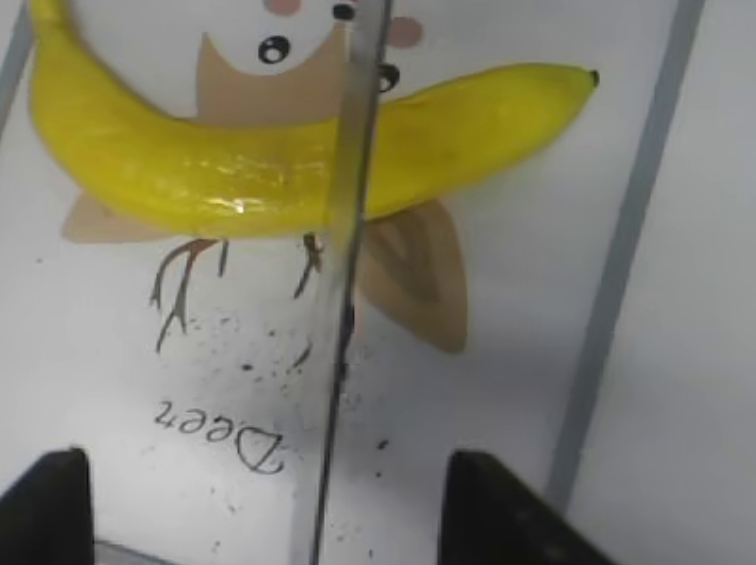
Question: Along the viewing direction, how far away is the banana (m)? A rough figure will do.
Answer: about 0.29m

Question: For the next grasp on the banana, shift left or shift right?
Answer: left

